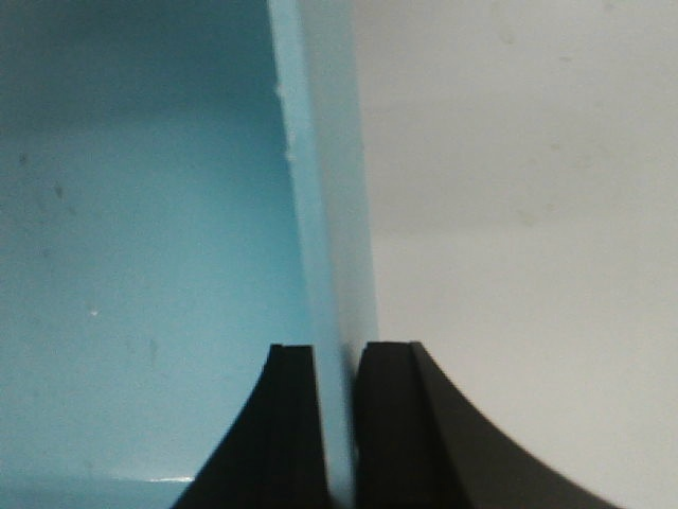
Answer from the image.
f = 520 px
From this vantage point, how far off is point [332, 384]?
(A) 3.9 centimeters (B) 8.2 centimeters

(B)

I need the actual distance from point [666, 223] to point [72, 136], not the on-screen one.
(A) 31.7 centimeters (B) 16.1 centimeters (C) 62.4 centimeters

(A)

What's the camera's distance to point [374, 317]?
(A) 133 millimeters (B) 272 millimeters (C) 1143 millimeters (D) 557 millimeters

(B)

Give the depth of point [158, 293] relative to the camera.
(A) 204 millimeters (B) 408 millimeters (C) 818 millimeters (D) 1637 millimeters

(A)

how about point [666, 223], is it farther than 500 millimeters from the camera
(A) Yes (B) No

(B)

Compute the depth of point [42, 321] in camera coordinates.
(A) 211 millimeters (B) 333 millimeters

(A)

